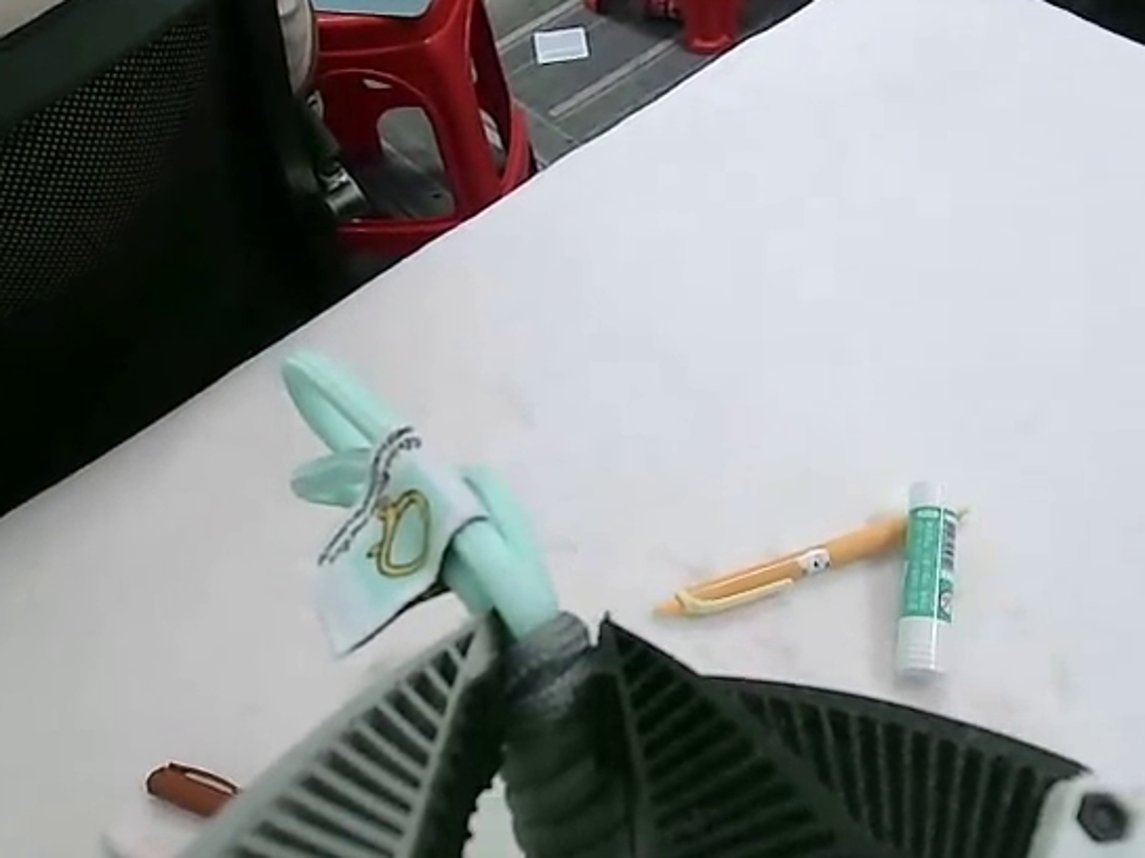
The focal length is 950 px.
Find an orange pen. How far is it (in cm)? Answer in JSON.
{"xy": [777, 573], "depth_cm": 42.6}
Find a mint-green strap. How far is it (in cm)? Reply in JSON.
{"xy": [501, 573], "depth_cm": 13.4}
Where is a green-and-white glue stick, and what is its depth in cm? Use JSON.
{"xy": [929, 585], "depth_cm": 39.6}
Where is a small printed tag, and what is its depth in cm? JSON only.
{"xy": [377, 541], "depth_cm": 14.7}
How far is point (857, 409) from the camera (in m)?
0.472
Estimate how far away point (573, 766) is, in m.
0.127
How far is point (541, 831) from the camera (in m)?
0.132
